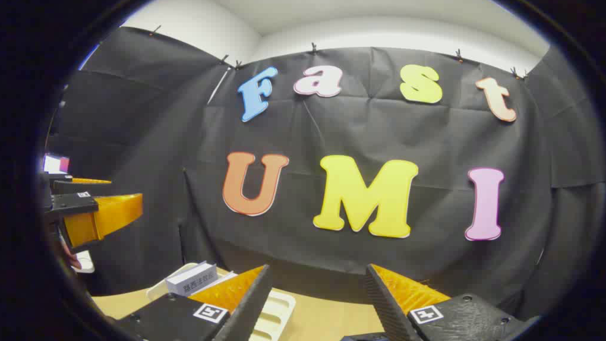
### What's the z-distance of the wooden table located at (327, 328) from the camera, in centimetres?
around 43.9 centimetres

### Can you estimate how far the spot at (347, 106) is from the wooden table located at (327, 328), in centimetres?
around 99.1 centimetres

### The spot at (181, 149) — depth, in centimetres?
around 97.1 centimetres

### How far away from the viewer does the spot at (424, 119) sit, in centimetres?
around 65.8 centimetres

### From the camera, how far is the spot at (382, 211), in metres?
around 0.637 metres

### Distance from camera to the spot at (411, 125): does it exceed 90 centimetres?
no

